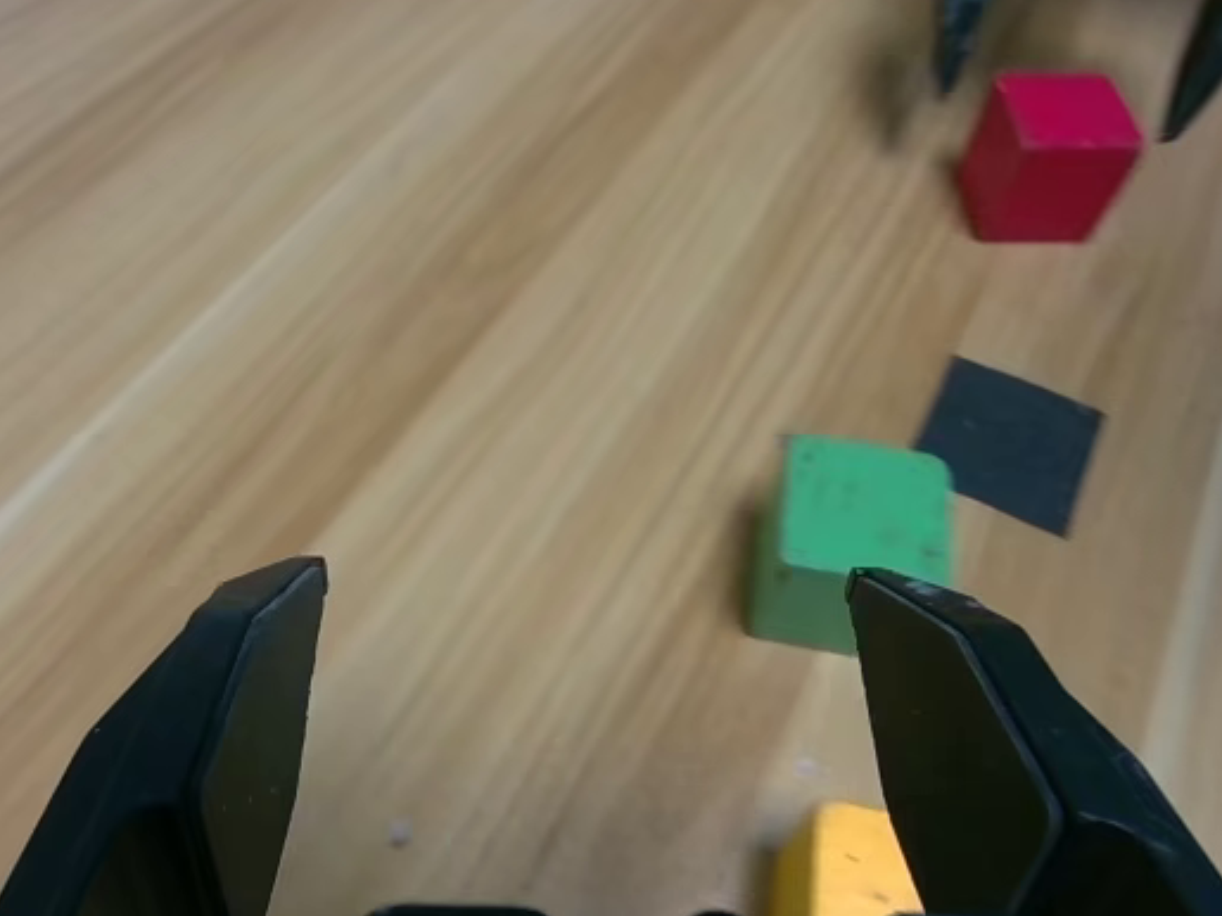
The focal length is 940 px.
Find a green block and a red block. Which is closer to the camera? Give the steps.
Green block: pixel (850, 506), depth ≈ 22.5 cm
Red block: pixel (1057, 143), depth ≈ 29.7 cm
Comparison: 22.5 < 29.7
Closer to the camera: green block
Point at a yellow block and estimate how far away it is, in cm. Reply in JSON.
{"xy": [841, 881], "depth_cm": 17.9}
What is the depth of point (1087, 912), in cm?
7.9
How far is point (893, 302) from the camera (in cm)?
31.4
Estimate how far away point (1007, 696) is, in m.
0.089
